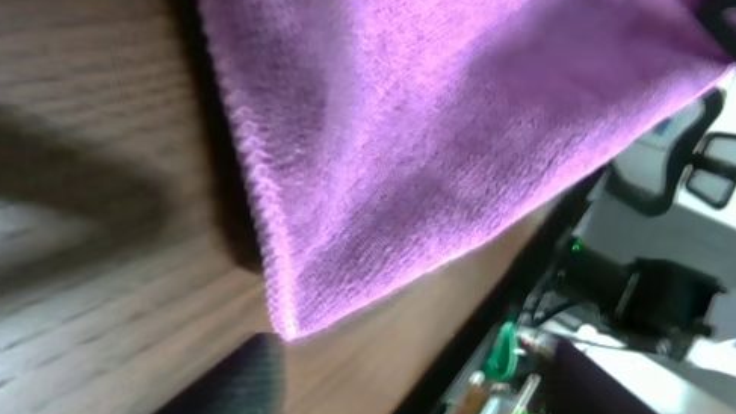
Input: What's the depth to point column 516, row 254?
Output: about 44.3 centimetres
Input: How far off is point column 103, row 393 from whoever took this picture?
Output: about 11.0 centimetres
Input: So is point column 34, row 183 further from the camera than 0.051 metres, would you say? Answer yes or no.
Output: yes
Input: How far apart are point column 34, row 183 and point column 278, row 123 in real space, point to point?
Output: about 4.2 centimetres
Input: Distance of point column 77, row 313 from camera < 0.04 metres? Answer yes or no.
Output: no
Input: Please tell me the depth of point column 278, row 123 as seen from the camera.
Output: about 10.1 centimetres
